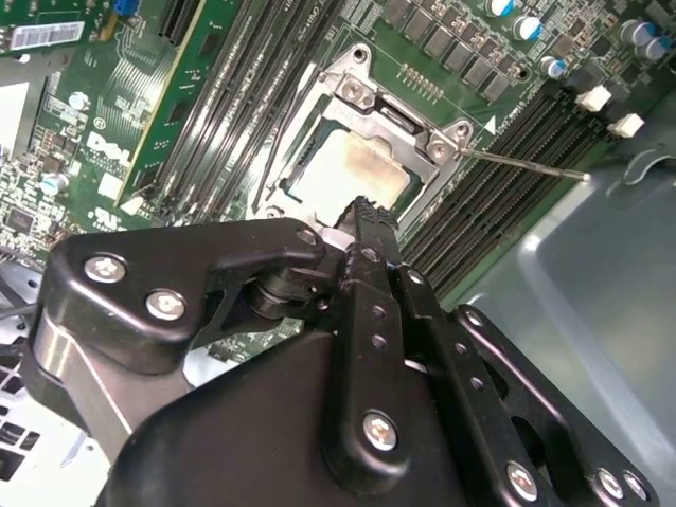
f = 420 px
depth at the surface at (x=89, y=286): 6.5 centimeters
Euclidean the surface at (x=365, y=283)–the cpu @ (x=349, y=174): 9.6 centimeters
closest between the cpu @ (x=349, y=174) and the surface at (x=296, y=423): the surface at (x=296, y=423)
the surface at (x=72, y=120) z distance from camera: 18.7 centimeters
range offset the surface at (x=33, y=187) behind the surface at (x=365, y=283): 9.9 centimeters
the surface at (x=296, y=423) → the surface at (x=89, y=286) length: 3.9 centimeters
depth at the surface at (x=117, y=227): 21.6 centimeters
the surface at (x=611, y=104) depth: 16.6 centimeters
